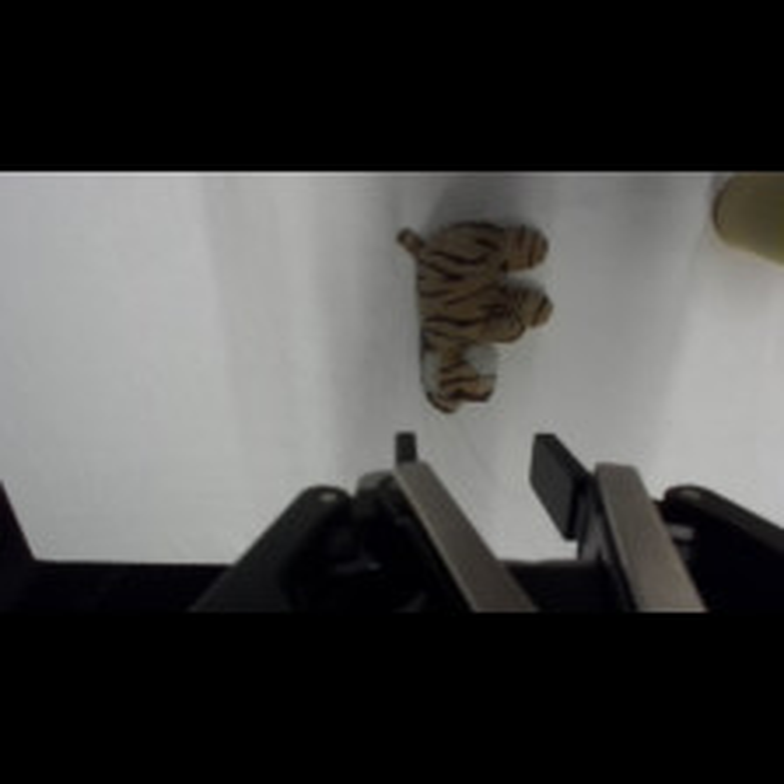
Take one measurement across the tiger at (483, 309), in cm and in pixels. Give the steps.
Real size ≈ 11.1 cm
Endpoints: (469, 222), (496, 384)
Apparent size = √((496 − 469)² + (384 − 222)²) = 164 px
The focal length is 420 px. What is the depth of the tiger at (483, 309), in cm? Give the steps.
Distance from the camera = focal length × real size / apparent size = 420 × 11.1 / 164 = 28.4 cm
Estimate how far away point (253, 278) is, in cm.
33.5
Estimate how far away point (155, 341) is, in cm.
36.1
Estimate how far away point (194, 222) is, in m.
0.322
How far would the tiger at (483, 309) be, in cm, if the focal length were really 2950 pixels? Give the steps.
Distance from the camera = focal length × real size / apparent size = 2950 × 11.1 / 164 = 199.7 cm
